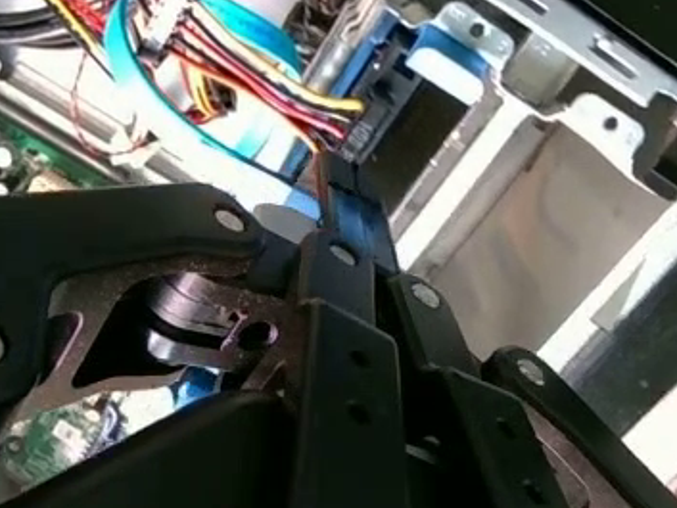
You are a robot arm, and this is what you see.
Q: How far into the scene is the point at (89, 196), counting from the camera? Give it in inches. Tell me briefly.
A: The camera is separated from the point at (89, 196) by 4 inches.
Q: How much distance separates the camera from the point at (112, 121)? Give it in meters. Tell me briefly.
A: The depth of the point at (112, 121) is 0.33 meters.
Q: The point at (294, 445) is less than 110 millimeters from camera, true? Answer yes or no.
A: Yes
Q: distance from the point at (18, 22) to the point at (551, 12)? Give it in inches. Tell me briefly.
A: distance from the point at (18, 22) to the point at (551, 12) is roughly 8 inches
